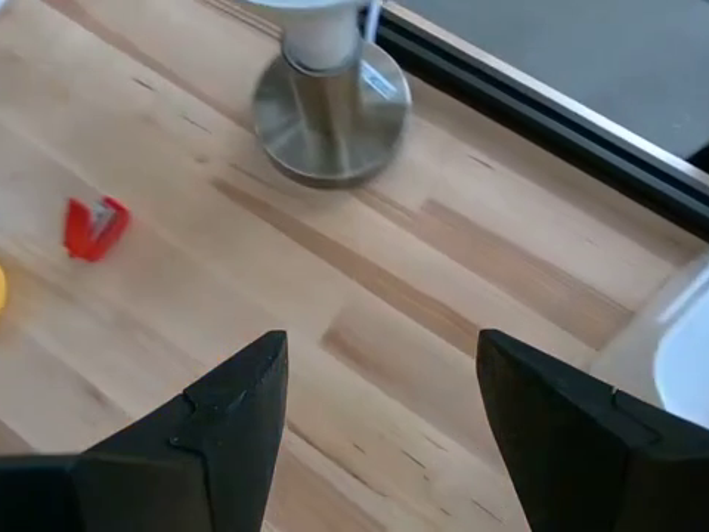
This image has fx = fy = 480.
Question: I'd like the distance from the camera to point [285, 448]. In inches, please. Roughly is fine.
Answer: ~10 inches

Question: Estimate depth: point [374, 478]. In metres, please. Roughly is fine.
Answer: ~0.26 metres

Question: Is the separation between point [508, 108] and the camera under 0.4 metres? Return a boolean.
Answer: true

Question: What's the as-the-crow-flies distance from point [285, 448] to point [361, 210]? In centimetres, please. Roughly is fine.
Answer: ~15 centimetres

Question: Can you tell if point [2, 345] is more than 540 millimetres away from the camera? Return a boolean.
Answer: false

